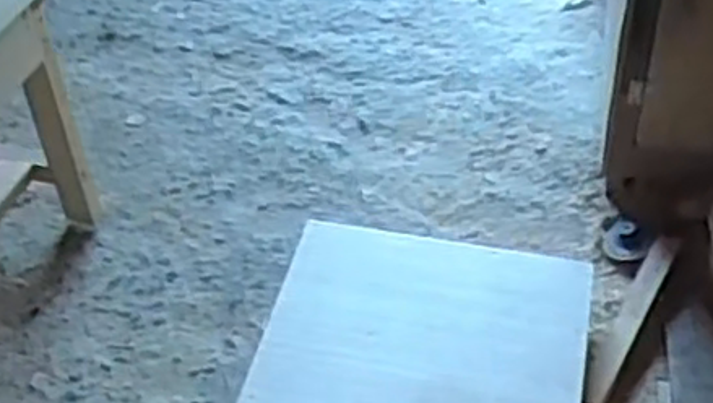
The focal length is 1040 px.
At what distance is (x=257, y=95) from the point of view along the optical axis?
2234 mm

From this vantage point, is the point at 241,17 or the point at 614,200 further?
the point at 241,17

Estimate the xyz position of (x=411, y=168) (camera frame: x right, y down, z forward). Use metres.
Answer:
(0.107, -0.065, 2.031)

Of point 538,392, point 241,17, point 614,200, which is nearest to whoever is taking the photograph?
point 538,392

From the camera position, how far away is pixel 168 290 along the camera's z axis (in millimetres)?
1826

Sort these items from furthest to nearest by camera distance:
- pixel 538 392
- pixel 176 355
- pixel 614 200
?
pixel 614 200 > pixel 176 355 > pixel 538 392

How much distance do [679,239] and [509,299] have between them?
305mm

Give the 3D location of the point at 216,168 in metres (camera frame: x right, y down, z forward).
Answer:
(-0.273, -0.065, 2.035)

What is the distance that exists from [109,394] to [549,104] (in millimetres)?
1041

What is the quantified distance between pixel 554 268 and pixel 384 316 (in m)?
0.296

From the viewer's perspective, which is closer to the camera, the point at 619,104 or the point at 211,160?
the point at 619,104

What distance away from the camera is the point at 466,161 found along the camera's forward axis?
2040 millimetres

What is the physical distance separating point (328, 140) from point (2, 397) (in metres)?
0.797

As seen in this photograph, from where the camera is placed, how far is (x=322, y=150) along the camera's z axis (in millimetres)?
2089

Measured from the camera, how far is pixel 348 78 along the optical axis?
2.246m

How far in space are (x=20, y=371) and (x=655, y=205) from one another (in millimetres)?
1133

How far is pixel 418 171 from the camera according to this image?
2.023 metres

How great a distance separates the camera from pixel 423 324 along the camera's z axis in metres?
1.645

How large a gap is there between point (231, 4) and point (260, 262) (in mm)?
907

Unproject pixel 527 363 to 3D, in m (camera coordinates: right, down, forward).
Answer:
(0.254, 0.240, 1.587)

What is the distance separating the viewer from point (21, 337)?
5.780ft

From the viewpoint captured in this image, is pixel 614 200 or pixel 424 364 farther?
pixel 614 200

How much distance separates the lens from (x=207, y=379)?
5.523 ft
